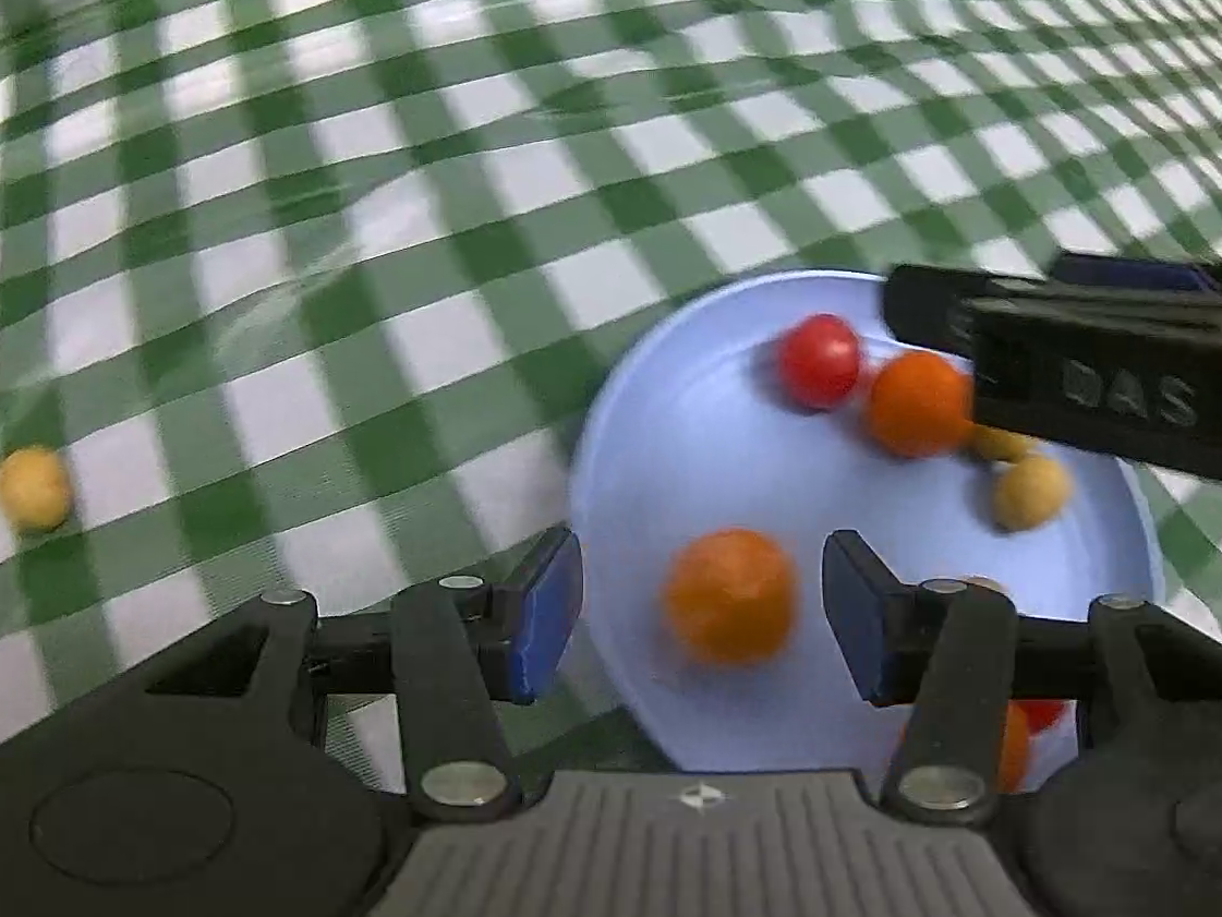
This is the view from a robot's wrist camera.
Work out how far the light blue plate is from the camera's viewpoint. No need to be exact.

256 millimeters

Work out how far the red tomato at (817, 354) is from the camera's viewpoint. No need to be exact.

264 millimeters

Work out how far the tan round fruit at (1035, 487) is from the camera's viewpoint. No need to be exact.

257 millimeters

Give your best guess for how wide the red tomato at (817, 354) is. No need to be exact.

28 millimeters

